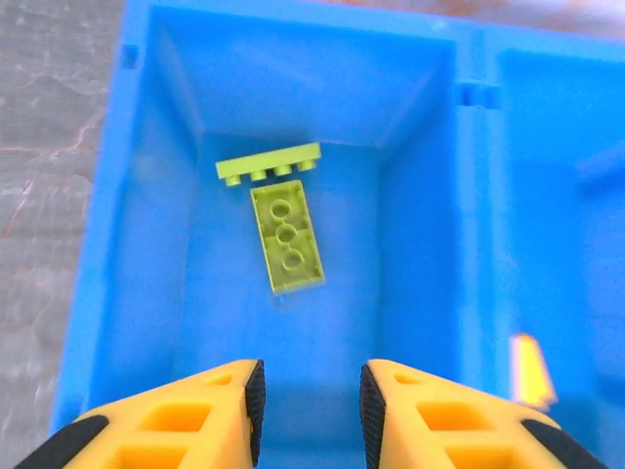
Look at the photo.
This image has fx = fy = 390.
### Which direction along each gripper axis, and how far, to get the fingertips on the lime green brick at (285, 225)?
17mm to the left / 23mm down / 142mm forward

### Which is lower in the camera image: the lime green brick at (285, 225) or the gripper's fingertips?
the gripper's fingertips

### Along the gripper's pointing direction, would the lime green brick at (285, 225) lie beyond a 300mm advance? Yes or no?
no

